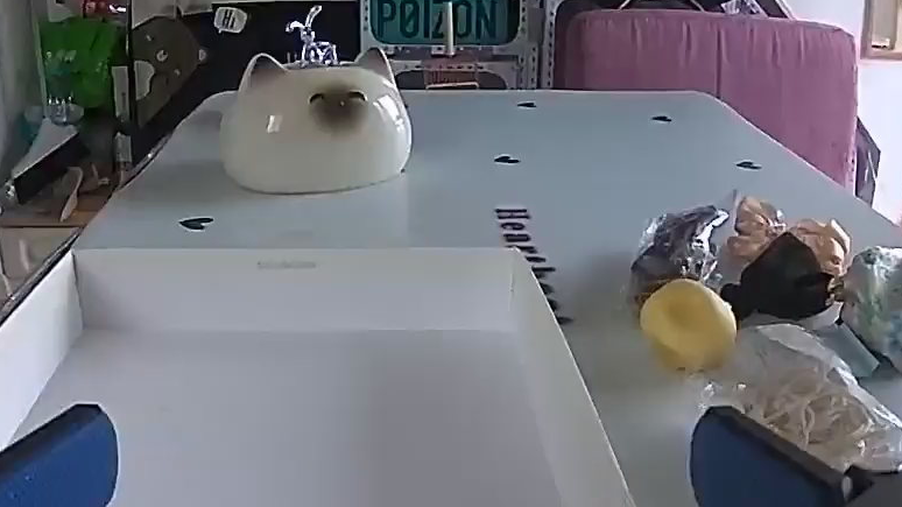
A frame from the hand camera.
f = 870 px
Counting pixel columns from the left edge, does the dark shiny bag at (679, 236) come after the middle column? Yes
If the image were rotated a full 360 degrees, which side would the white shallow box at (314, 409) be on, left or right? Left
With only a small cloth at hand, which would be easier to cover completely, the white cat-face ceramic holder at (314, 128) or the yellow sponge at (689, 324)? The yellow sponge
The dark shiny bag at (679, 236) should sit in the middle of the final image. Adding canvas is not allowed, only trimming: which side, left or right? Left
